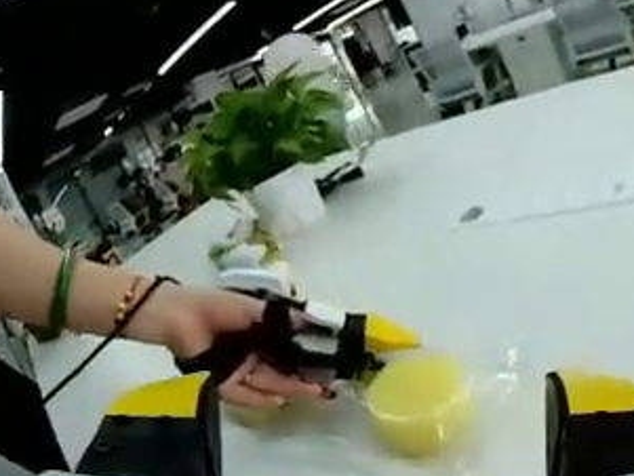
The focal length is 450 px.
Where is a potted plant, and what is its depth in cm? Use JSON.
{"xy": [255, 148], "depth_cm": 82.0}
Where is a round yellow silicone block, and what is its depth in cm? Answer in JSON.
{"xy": [418, 401], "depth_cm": 28.5}
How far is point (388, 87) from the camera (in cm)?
532.1
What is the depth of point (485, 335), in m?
0.375
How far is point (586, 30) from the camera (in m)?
2.811
